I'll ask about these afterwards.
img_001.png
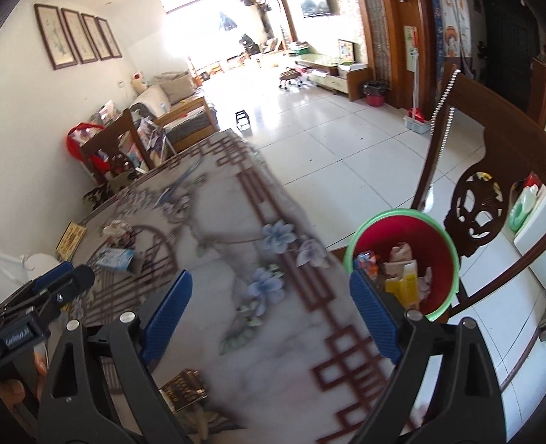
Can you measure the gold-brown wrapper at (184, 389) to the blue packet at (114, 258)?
0.33m
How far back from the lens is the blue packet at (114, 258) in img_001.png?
0.39m
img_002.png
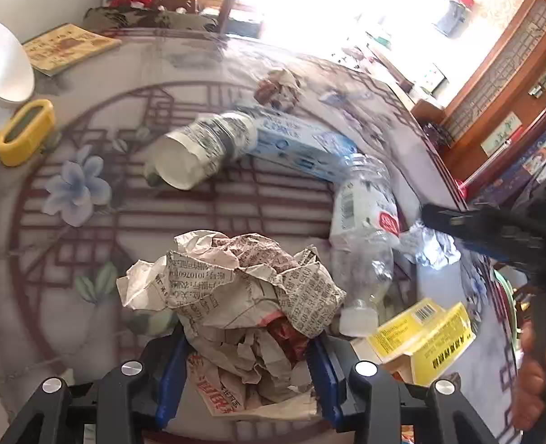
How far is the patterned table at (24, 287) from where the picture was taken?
0.14m
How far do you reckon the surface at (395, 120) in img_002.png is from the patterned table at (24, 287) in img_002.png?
0.63m
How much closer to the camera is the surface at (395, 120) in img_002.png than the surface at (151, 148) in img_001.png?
0.90m
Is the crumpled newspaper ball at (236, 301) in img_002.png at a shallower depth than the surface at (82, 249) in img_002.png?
Yes
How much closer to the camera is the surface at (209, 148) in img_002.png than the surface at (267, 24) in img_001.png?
3.03m
